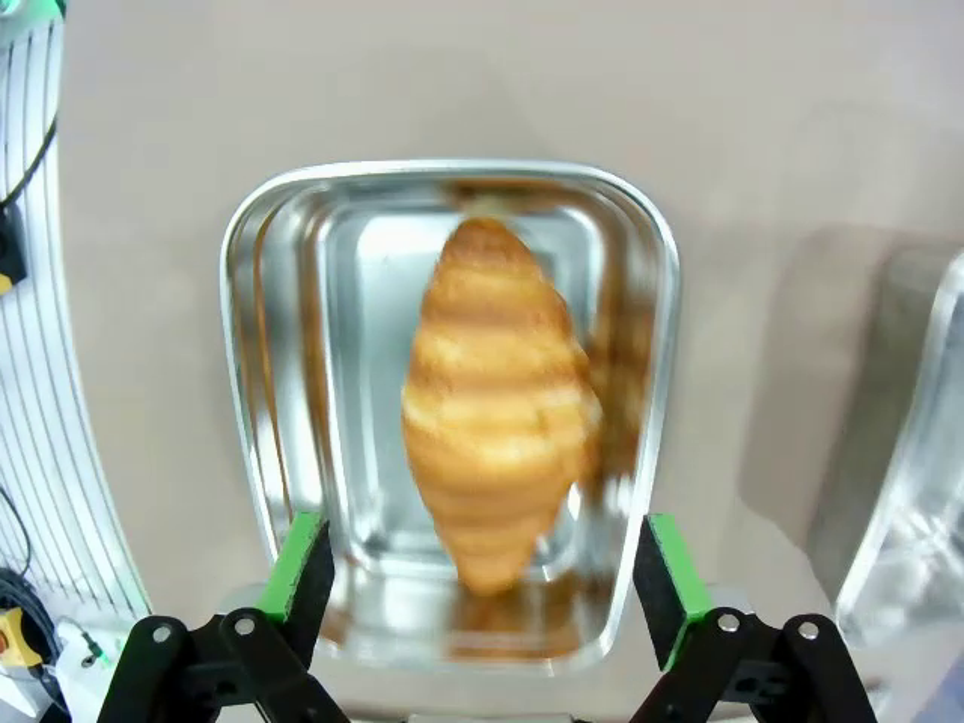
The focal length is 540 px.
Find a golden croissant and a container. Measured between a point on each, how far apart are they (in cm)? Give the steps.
Golden croissant: pixel (500, 407), depth ~ 16.3 cm
Container: pixel (333, 247), depth ~ 18.8 cm
Offset in the image plane ~ 8.1 cm
Depth offset = 18.8 - 16.3 = 2.5 cm
Total distance = sqrt(offset in the image plane**2 + depth offset**2) = sqrt(8.1**2 + 2.5**2) = 8.5 cm
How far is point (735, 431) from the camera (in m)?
0.211
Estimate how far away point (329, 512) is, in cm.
21.4
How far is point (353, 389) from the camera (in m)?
0.212
